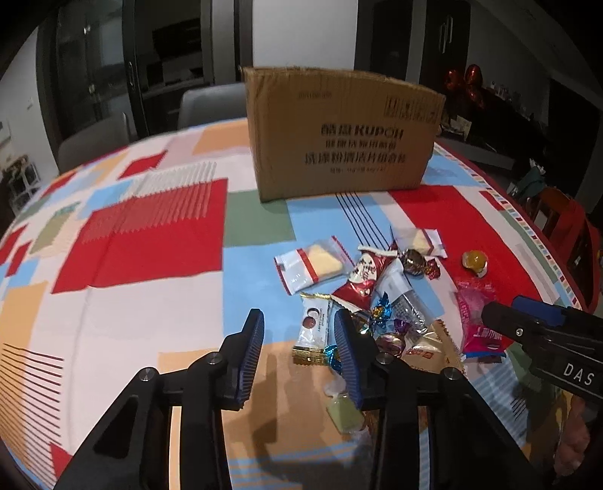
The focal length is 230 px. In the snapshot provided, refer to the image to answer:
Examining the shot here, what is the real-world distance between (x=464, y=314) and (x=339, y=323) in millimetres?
137

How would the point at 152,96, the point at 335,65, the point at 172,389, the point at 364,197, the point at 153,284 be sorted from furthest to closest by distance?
the point at 152,96 > the point at 335,65 > the point at 364,197 > the point at 153,284 > the point at 172,389

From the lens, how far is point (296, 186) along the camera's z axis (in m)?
0.26

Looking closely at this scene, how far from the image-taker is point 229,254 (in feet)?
0.69

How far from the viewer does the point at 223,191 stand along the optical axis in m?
0.28

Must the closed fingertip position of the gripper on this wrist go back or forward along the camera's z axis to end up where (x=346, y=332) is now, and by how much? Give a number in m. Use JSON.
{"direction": "back", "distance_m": 0.033}

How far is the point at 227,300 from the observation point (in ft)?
0.58

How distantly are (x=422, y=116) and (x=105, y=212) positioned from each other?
462mm

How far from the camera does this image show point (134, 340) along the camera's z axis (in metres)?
0.14

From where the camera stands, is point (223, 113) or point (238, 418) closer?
point (238, 418)

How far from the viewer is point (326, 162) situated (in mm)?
240

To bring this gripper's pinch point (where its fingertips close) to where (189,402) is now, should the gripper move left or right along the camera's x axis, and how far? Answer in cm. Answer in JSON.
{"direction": "left", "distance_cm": 3.3}

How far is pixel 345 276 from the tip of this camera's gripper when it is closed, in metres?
0.08

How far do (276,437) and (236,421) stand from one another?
0.088 ft

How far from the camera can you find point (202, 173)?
322mm

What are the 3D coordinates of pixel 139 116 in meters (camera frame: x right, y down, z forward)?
(-1.011, -0.891, 1.009)

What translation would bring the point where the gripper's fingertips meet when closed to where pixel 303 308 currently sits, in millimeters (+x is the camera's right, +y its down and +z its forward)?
(4, 5, 44)

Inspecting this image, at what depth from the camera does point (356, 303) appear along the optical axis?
0.17 m

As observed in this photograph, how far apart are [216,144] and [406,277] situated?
16.65 inches

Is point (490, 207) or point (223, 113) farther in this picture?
point (223, 113)

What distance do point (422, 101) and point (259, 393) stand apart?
319 mm

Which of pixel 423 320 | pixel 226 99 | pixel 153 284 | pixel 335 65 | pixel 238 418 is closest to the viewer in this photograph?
pixel 238 418

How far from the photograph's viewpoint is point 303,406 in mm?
126

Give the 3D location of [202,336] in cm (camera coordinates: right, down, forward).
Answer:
(-7.2, 5.9, 15.5)

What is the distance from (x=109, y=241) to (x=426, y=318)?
348mm

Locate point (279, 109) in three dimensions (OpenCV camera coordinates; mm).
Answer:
(-18, -136, 184)

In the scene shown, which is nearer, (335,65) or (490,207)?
(490,207)
